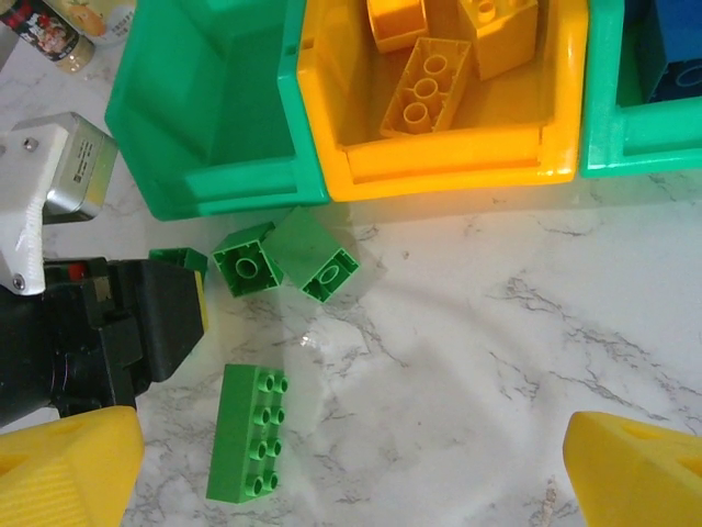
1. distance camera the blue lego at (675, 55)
By my estimate, the blue lego at (675, 55) is 0.188 meters from the camera.
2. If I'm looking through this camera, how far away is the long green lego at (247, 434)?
The z-distance from the camera to the long green lego at (247, 434) is 0.207 meters.
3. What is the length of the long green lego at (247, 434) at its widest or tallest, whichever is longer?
At its longest, the long green lego at (247, 434) measures roughly 0.063 meters.
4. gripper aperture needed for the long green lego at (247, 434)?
Width-wise, the long green lego at (247, 434) comes in at 0.034 meters.
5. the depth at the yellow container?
The yellow container appears at a camera distance of 0.205 meters.
